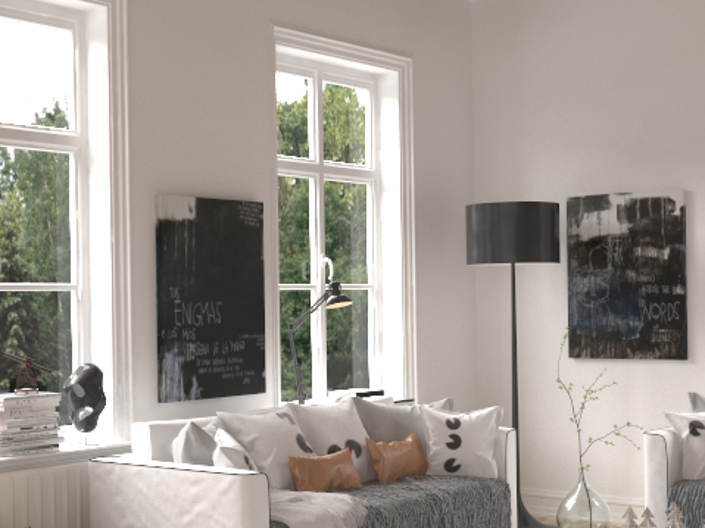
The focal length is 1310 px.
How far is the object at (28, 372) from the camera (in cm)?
518.4
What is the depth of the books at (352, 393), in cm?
689.4
